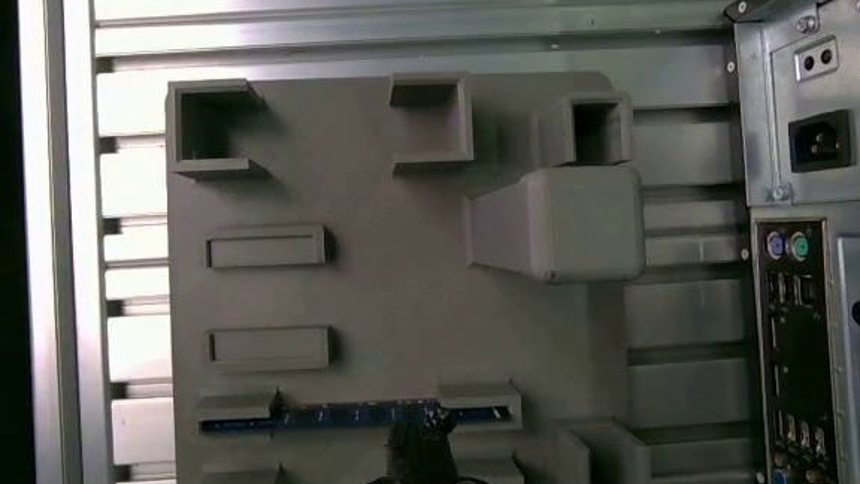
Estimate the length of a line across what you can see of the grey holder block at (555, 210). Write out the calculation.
Physical size ≈ 2.8 cm
Edges: (555, 169), (555, 281)
Apparent size = 281 - 169 = 112 px
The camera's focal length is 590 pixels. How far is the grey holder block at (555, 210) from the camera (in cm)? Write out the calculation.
Distance = focal length × physical size / apparent size = 590 × 2.8 / 112 = 14.8 cm
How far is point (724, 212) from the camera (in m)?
0.29
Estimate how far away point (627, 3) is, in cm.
29.7
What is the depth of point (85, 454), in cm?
28.2
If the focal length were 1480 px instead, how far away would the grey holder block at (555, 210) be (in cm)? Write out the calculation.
Distance = focal length × physical size / apparent size = 1480 × 2.8 / 112 = 37.0 cm
